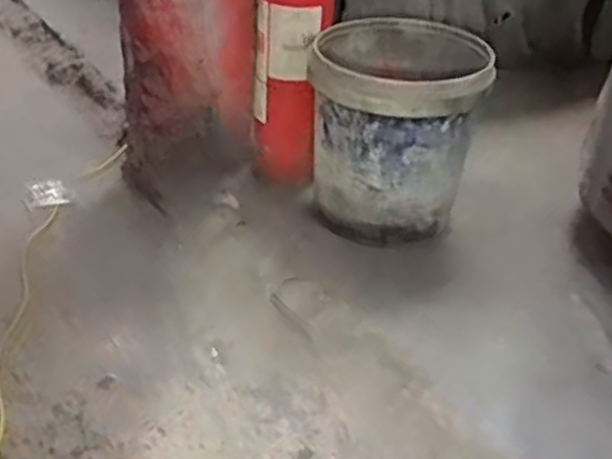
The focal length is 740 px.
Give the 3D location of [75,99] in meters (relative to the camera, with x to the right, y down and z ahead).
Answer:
(-0.664, -0.372, 2.082)

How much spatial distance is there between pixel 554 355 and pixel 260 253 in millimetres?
526

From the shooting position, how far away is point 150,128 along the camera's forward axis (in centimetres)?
149.8

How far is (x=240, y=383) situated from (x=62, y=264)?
0.497 meters

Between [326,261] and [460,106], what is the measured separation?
1.145 ft

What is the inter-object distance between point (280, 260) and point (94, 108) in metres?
0.935

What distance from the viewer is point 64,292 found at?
133.1 centimetres

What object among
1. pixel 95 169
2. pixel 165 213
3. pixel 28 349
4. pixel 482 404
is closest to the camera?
pixel 482 404

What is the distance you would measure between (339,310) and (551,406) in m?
0.351

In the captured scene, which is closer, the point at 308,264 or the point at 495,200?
the point at 308,264

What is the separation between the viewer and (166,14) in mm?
1362

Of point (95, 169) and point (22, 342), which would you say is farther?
point (95, 169)

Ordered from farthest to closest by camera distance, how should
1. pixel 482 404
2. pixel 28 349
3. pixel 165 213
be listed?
1. pixel 165 213
2. pixel 28 349
3. pixel 482 404

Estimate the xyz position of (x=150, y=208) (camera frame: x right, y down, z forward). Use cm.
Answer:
(-33.2, -4.5, 154.6)

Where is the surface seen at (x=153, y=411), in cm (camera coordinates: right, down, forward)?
(-22.8, 26.9, 107.7)

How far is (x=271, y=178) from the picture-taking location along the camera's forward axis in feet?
4.974

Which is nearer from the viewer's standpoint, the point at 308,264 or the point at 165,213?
the point at 308,264

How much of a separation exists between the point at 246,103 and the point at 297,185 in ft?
0.646

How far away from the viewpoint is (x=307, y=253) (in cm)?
133.2

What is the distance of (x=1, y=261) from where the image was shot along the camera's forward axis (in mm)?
1393

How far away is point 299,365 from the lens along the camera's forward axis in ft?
3.761

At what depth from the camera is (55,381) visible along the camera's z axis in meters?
1.126

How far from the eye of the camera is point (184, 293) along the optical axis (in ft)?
4.328
